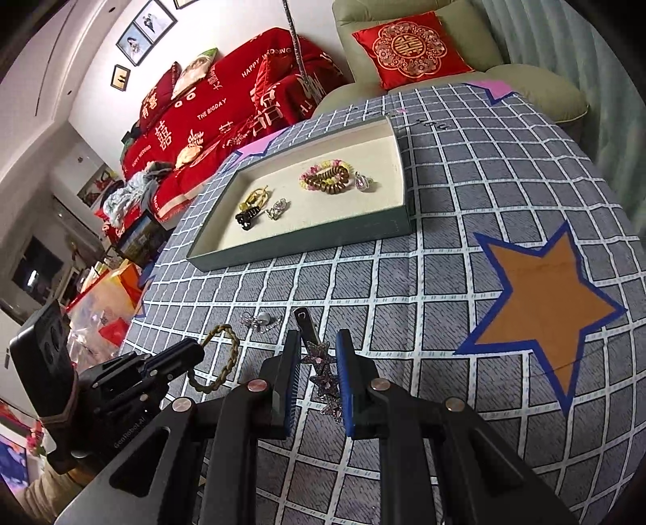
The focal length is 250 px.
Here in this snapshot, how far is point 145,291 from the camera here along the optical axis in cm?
41.2

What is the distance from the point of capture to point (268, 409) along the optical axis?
72 mm

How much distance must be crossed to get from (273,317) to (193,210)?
0.421 metres

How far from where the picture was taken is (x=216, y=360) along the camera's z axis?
0.769 ft

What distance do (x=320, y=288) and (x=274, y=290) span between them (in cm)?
5.2

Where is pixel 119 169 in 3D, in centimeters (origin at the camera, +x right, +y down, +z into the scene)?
(-253.0, -137.9, 223.0)

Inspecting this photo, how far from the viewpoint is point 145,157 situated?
186.8cm

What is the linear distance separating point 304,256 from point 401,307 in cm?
11.8

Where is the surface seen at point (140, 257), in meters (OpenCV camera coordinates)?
(-0.593, -0.064, 0.686)

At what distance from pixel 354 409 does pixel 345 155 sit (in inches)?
13.42

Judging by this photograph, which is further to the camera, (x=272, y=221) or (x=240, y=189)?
(x=240, y=189)

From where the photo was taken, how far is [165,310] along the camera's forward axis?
1.110 ft

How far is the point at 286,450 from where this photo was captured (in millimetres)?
152

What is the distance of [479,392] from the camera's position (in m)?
0.118

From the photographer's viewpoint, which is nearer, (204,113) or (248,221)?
(248,221)

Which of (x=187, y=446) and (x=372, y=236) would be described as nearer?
(x=187, y=446)

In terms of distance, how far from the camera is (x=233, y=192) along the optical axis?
40.9 centimetres

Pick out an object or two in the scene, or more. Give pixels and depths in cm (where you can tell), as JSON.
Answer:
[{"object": "bracelet", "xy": [226, 355]}, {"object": "star-studded hair clip", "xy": [320, 365], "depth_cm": 13.2}, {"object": "pearl-like bead", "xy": [261, 318], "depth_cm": 22.6}]
